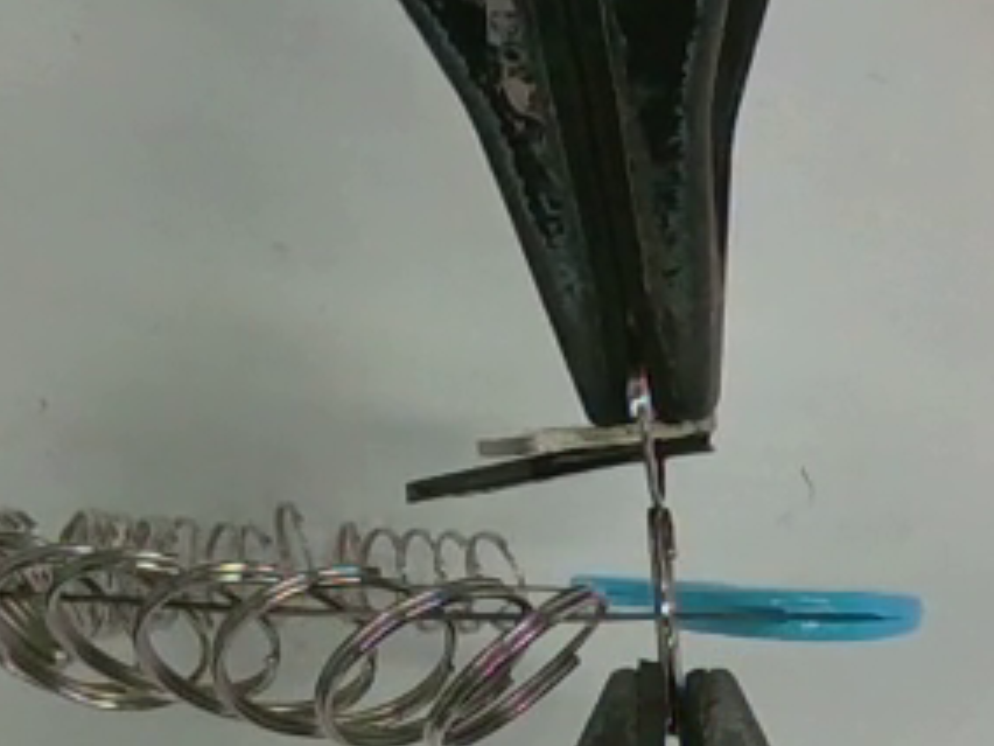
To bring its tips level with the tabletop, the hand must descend 17 centimetres.
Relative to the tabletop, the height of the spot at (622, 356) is 19 centimetres.
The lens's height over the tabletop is 29 centimetres.
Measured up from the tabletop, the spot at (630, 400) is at 18 centimetres.
